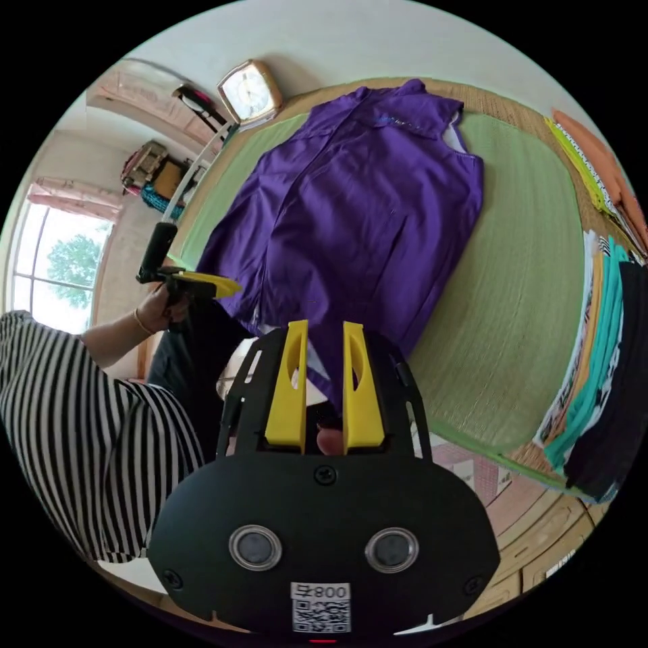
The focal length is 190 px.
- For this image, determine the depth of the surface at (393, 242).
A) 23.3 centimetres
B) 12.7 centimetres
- A)
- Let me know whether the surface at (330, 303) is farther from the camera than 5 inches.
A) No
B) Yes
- B)
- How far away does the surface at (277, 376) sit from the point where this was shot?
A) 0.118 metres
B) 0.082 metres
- B)
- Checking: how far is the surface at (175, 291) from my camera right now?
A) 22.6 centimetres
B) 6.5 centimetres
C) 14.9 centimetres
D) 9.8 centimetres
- A)
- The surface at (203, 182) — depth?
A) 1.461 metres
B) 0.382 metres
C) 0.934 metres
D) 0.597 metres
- D)
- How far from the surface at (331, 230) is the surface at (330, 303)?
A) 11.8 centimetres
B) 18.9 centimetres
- A)
